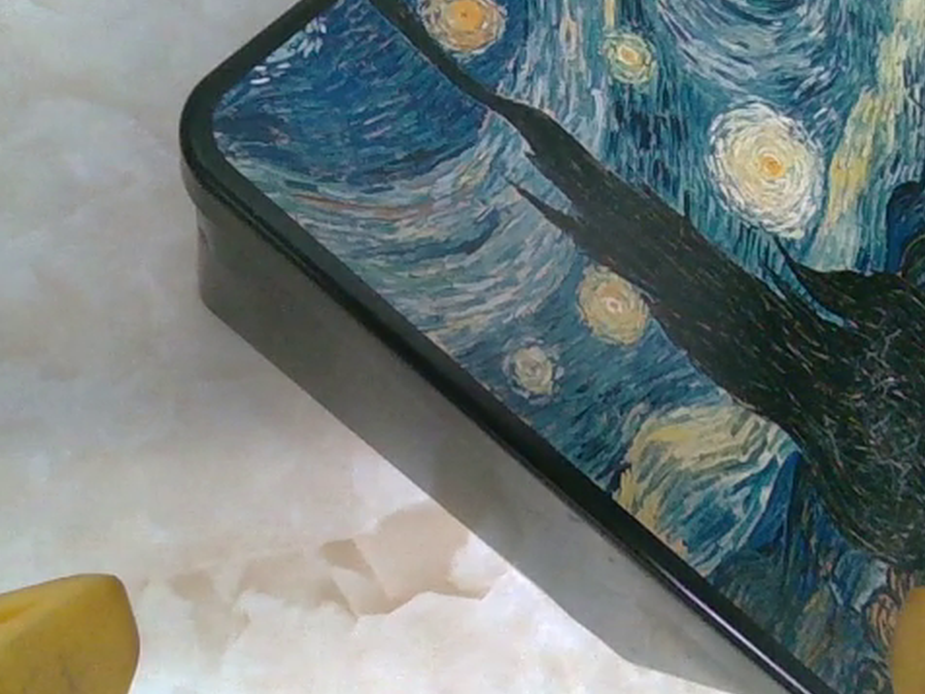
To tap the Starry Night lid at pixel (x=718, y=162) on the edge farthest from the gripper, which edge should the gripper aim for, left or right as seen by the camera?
right
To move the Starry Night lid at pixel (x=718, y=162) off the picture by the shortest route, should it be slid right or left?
right
